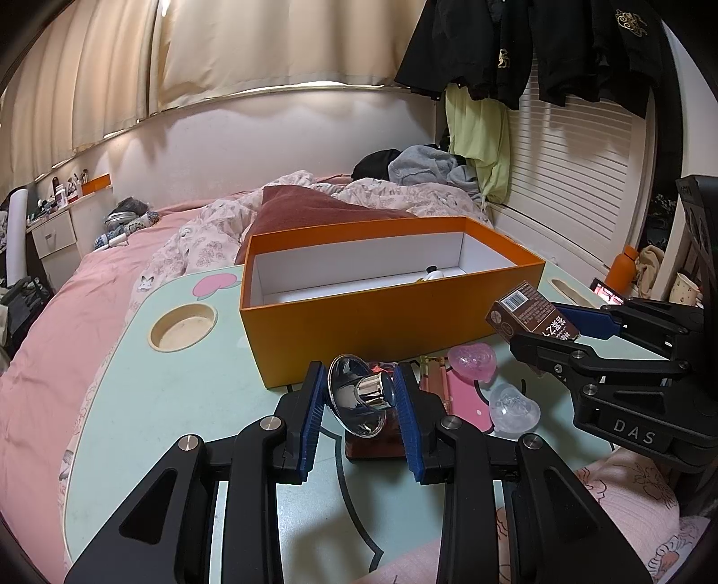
camera-nearest of point (243,148) and point (225,286)	point (225,286)
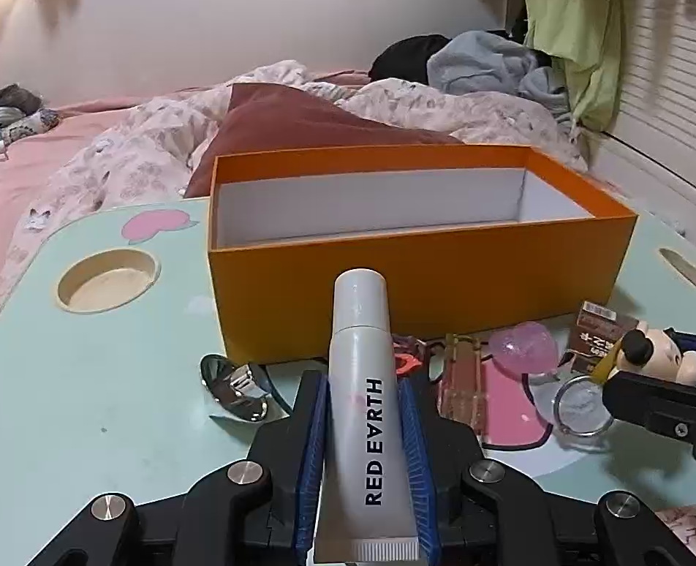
camera-nearest of point (393,393) and point (411,26)	point (393,393)
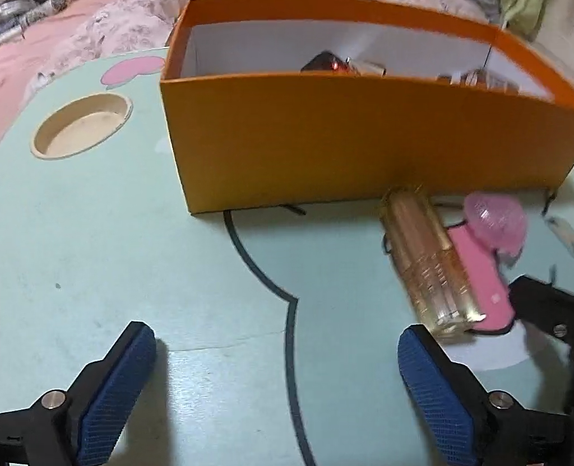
camera-nearest of point (260,154) and point (537,70)	point (260,154)
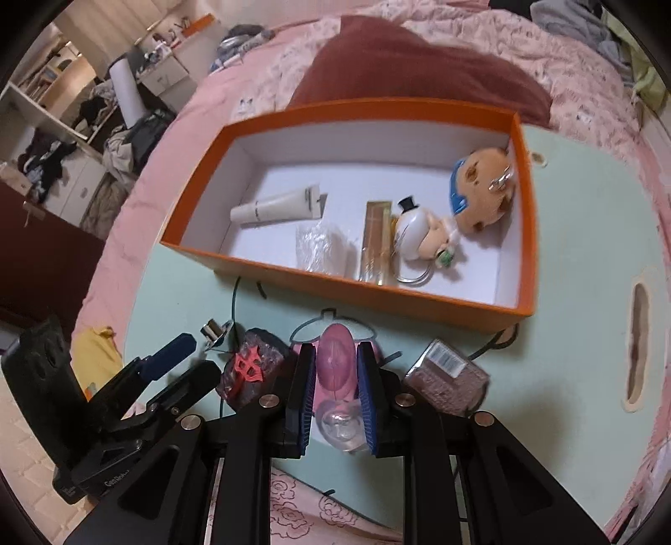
camera-nearest of point (437,357) and point (286,437)	point (286,437)
